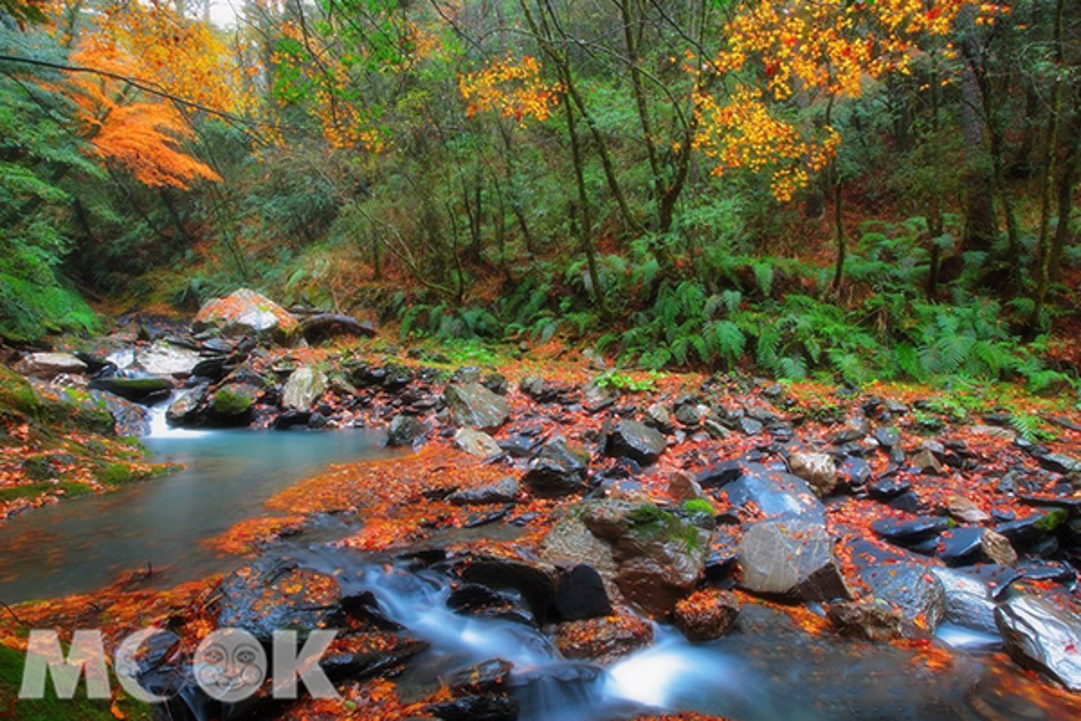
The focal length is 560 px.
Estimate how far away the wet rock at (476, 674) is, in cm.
299.8
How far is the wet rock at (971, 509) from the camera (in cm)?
459.8
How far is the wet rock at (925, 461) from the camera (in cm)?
540.6
